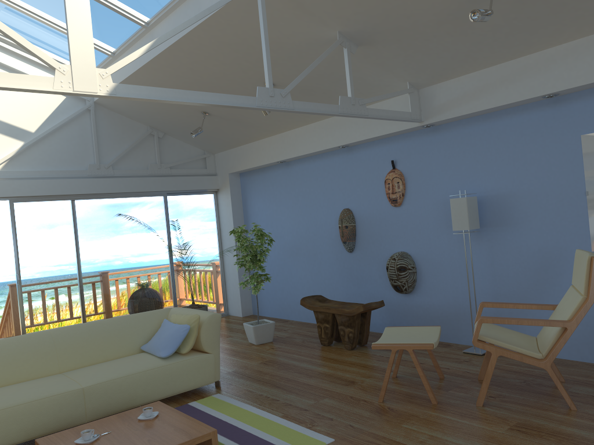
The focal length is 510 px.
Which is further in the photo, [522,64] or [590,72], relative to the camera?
[522,64]

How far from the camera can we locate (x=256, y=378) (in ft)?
15.2

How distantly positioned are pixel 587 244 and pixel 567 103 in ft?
3.80

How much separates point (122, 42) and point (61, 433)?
4378 mm

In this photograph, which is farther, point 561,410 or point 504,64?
point 504,64

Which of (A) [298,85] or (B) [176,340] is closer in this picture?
(B) [176,340]

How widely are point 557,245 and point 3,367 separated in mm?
4565

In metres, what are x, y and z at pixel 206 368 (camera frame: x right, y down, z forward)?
(-0.76, 1.23, 4.33)

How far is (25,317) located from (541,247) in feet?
19.1

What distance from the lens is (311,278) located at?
682 cm

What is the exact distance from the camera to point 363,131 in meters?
5.65

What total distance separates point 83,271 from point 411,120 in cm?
462

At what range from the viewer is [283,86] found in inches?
217

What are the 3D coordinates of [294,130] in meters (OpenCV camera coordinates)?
(-0.03, -1.18, 6.55)

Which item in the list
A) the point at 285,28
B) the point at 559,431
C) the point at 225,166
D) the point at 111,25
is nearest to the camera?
the point at 559,431

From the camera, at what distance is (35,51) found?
2.85 m

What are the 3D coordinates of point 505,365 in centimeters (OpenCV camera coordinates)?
(175, 121, 432)

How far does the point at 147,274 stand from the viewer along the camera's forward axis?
732cm

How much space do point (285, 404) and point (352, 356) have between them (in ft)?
4.30

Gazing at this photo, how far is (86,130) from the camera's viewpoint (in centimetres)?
693

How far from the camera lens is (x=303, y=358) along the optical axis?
16.9 feet

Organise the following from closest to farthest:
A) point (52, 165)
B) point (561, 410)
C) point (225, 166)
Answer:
point (561, 410) → point (52, 165) → point (225, 166)

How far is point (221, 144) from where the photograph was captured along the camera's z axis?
300 inches
